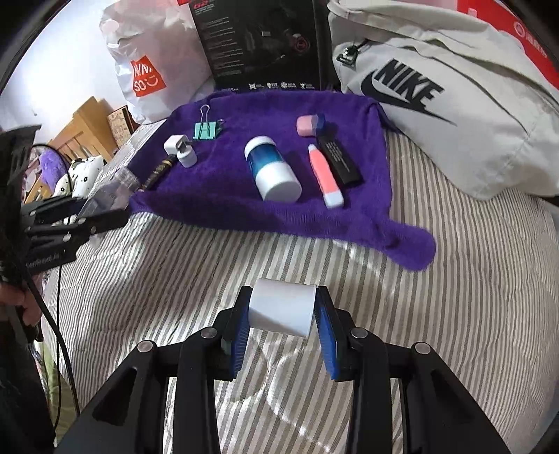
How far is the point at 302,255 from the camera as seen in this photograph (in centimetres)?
18.3

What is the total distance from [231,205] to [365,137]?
168mm

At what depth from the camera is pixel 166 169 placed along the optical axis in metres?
0.259

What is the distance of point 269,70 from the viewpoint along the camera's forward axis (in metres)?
0.295

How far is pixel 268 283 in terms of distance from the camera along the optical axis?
0.110 m

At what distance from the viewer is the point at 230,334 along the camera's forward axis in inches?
3.02

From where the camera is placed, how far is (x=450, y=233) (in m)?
0.168

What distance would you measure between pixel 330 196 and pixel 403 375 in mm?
155

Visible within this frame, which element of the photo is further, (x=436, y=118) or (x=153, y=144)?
(x=153, y=144)

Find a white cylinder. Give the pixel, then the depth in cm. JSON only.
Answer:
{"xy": [281, 309], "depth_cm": 9.9}

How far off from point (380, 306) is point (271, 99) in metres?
0.301

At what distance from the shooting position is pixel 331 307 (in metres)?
0.097

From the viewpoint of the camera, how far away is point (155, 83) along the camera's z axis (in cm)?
27.0

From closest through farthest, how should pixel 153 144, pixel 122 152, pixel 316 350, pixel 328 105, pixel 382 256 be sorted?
1. pixel 316 350
2. pixel 382 256
3. pixel 328 105
4. pixel 153 144
5. pixel 122 152

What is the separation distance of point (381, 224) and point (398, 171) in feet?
0.377

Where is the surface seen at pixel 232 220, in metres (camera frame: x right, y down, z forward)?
(-0.046, -0.015, 0.189)

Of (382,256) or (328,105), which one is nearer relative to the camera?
(382,256)

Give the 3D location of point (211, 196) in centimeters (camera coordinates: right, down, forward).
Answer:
(-6.4, -3.6, 17.9)
